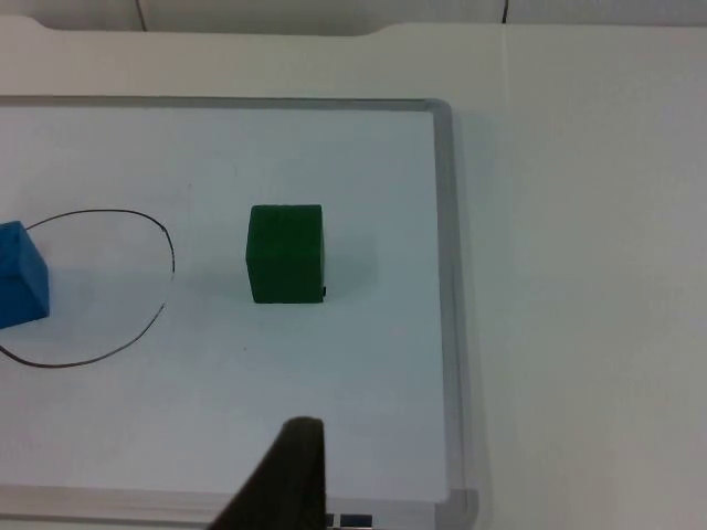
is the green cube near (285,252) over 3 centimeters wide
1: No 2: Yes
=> 2
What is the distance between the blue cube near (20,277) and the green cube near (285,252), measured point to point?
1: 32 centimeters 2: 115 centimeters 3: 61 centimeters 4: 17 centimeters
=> 4
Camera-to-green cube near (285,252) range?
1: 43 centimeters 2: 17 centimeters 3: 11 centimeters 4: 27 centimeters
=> 1
